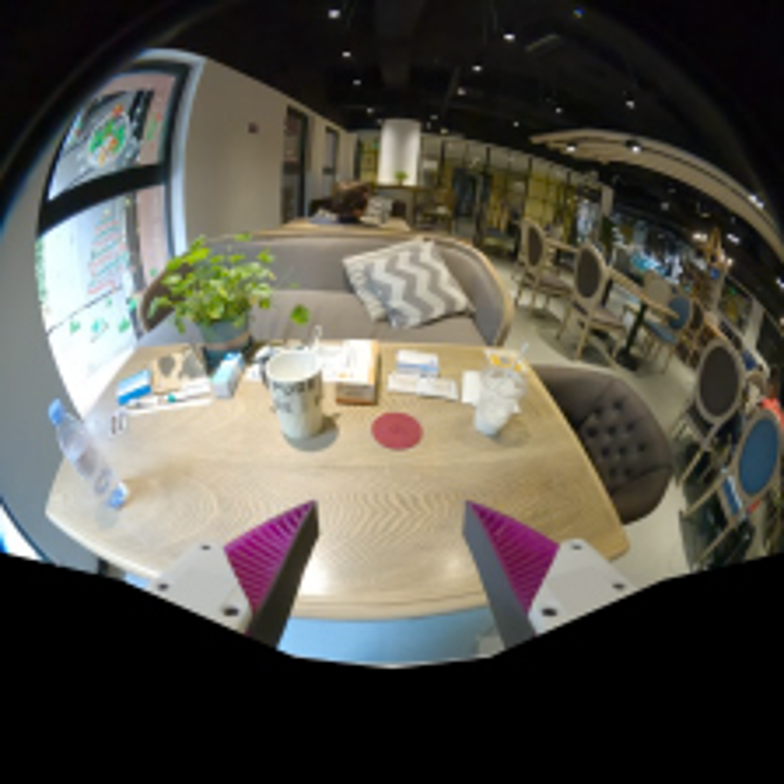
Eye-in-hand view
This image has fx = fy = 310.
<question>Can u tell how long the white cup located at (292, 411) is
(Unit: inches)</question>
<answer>5.8 in</answer>
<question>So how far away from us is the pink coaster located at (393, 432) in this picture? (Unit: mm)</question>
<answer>541 mm</answer>
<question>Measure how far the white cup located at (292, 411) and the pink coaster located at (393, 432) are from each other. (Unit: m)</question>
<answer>0.183 m</answer>
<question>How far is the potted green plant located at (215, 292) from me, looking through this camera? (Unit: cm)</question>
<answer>53.1 cm</answer>
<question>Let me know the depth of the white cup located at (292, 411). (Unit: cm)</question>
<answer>45.8 cm</answer>
